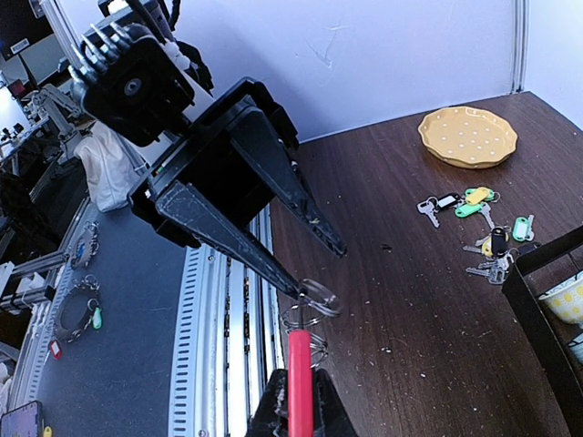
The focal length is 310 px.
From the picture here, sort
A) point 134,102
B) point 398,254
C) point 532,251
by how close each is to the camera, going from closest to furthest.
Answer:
point 134,102 < point 532,251 < point 398,254

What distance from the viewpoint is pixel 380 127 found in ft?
2.06

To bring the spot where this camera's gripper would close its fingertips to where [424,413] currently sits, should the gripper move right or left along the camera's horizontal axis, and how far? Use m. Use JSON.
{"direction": "right", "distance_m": 0.132}

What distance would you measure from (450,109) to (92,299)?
812 mm

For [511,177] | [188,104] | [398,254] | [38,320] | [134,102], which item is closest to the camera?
[134,102]

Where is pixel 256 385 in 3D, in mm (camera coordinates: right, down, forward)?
(-47, 203, 330)

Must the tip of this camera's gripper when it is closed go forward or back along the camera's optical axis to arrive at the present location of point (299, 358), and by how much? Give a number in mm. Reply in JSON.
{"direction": "back", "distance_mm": 22}

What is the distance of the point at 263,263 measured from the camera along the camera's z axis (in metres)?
0.13

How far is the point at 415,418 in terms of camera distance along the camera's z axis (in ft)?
0.85

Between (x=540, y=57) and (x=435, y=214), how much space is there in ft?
1.79

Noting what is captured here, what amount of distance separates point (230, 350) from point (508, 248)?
0.40 m

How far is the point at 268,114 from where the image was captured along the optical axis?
17.6cm

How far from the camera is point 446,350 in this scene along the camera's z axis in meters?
0.30

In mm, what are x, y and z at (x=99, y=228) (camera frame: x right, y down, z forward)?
(-483, 30, 658)

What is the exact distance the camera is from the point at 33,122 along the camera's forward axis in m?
2.74

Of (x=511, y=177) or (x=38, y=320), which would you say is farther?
(x=38, y=320)

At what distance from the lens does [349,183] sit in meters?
0.53

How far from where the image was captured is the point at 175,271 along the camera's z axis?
1.610 feet

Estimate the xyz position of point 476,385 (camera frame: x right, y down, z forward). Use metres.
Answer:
(0.195, 0.183, 0.259)

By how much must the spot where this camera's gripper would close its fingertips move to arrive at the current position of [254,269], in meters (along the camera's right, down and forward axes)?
(-0.019, -0.032, 0.037)

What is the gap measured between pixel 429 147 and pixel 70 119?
4.276 feet

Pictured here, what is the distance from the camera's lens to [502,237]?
36.1 centimetres

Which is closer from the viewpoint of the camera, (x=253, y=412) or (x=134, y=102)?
(x=134, y=102)

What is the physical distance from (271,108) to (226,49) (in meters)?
0.51

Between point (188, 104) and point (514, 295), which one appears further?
point (514, 295)

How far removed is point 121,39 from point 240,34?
1.890 ft

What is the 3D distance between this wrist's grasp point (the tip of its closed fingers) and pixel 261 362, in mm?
292
